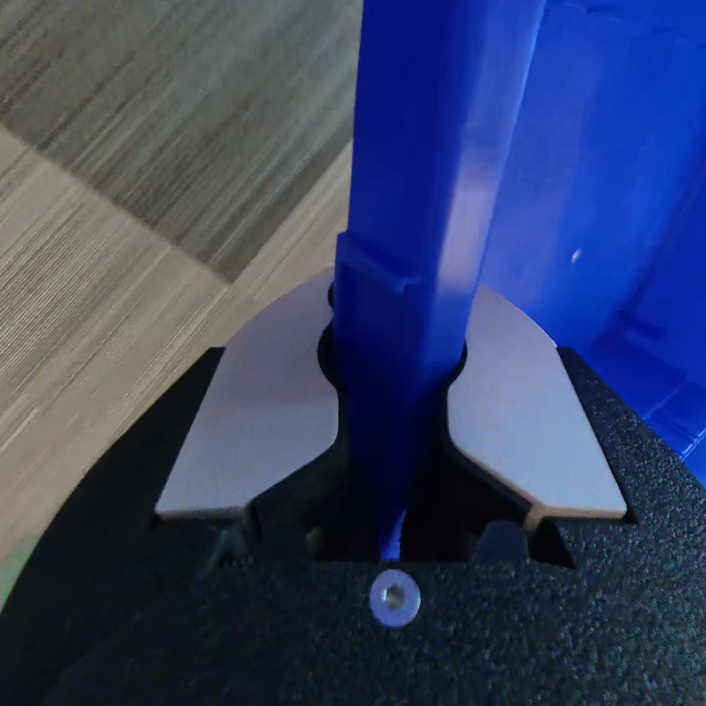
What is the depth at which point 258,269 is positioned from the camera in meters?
1.454

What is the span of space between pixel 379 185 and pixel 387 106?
1.2 centimetres

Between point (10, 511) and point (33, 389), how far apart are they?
39.8cm

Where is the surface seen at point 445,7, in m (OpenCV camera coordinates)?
(0.012, -0.044, 0.048)

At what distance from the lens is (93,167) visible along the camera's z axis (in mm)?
1035

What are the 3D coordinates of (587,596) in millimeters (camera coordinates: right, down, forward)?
(28, 28, 51)

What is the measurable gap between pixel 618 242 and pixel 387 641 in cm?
25.3

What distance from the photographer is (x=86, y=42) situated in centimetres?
90.1

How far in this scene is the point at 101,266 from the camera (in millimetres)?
1165

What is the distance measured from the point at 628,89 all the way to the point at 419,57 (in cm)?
15.8

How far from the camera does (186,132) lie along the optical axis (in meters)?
1.104

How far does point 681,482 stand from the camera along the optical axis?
0.209 feet

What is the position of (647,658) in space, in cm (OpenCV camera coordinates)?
(3.2, 3.2, 4.6)

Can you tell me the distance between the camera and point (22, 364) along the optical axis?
3.892 feet

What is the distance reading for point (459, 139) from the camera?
0.055m

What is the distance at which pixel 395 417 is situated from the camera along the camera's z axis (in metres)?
0.087
